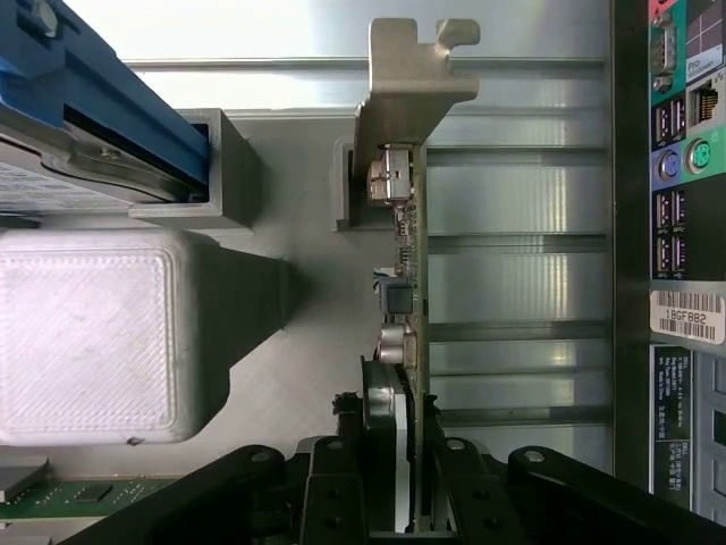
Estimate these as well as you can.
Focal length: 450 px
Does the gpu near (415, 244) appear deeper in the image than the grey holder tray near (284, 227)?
nope
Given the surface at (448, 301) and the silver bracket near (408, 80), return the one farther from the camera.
The surface at (448, 301) is deeper.
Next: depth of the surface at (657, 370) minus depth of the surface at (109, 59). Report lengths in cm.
9.6 cm more distance.
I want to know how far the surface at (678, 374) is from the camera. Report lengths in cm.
It's 18.7 cm away.
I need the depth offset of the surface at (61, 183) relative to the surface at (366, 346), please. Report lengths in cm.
Something like -7.8 cm.
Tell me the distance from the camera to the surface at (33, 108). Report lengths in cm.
It's about 7.2 cm away.
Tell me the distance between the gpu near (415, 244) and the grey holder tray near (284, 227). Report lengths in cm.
Estimated: 8.3 cm.
